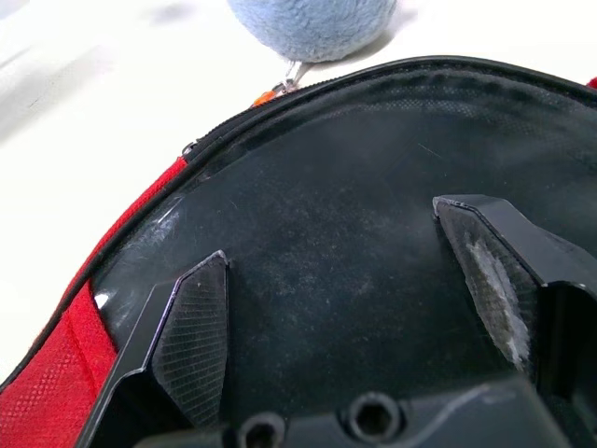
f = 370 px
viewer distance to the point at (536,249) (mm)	60
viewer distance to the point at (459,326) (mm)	82
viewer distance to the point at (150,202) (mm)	112
